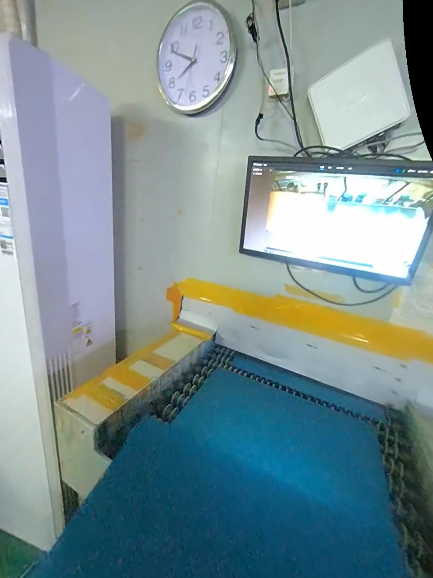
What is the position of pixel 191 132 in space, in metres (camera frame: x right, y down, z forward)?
(-0.092, -0.570, 0.921)

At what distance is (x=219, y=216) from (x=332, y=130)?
437 millimetres

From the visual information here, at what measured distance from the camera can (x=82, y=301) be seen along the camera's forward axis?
3.723 feet

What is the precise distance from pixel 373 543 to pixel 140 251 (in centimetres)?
113.8

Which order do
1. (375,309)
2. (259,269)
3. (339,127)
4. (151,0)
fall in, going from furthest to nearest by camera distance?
1. (151,0)
2. (259,269)
3. (375,309)
4. (339,127)

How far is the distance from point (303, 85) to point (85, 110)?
812mm

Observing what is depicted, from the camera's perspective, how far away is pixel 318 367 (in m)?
0.89

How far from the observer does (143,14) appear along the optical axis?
1096 mm

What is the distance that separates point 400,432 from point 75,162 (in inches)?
59.32

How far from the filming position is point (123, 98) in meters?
1.02

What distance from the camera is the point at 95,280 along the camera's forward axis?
117.1cm

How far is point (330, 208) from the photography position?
2.385 feet

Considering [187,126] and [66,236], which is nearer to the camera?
[187,126]

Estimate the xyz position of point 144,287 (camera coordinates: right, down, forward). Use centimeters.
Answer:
(-32.5, -0.7, 114.8)

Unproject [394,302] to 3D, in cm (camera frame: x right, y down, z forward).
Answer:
(52.2, 4.0, 74.1)

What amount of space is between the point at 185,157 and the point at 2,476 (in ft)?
5.88

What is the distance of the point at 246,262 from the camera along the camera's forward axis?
938mm

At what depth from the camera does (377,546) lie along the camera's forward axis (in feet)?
1.61

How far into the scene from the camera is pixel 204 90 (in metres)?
0.83

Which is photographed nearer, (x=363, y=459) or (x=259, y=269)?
(x=363, y=459)

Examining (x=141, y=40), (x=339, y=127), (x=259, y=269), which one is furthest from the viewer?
(x=141, y=40)

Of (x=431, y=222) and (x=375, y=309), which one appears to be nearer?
(x=431, y=222)

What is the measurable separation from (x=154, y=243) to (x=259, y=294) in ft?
1.71
